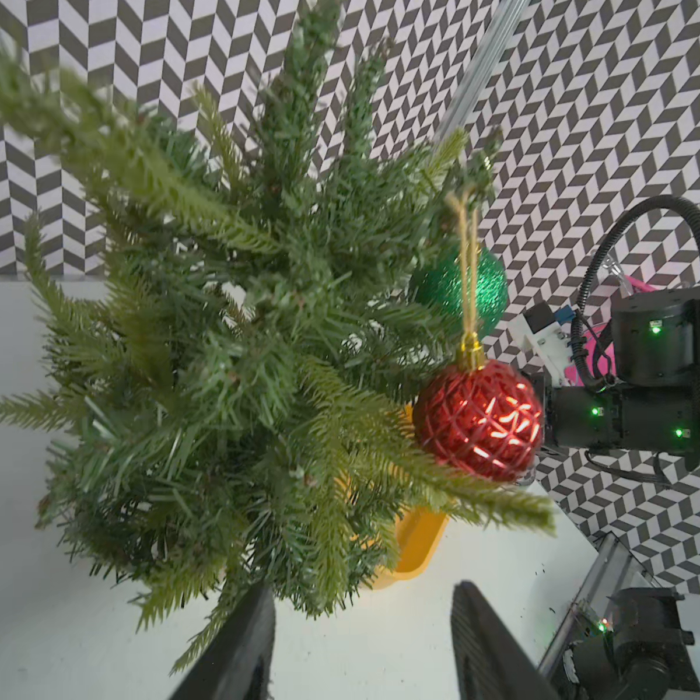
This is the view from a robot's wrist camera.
What lateral offset do the fingertips have to make up to be aligned with the red ornament at column 476, row 412? I need it in mm. No need to be exact. Number only. Count left as positive.
=> -55
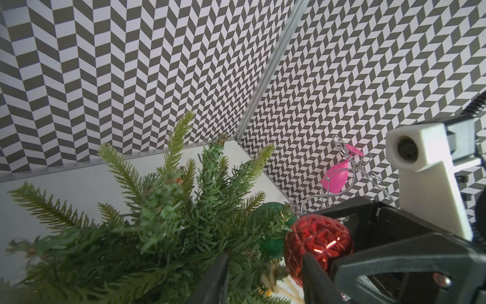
What lateral offset do the fingertips have to make up to be aligned with the red ornament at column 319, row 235? I need it in mm. No need to be exact. Number only. Use signs: + is left.
=> -45
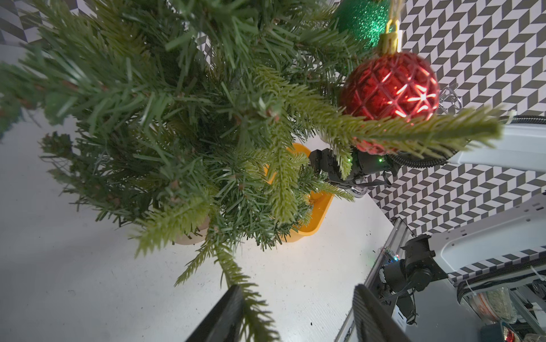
What lateral offset do the fingertips have to make up to be aligned with the green ornament at column 363, row 16? I need it in mm. No need to be exact. Number only. Positive means left.
=> -57
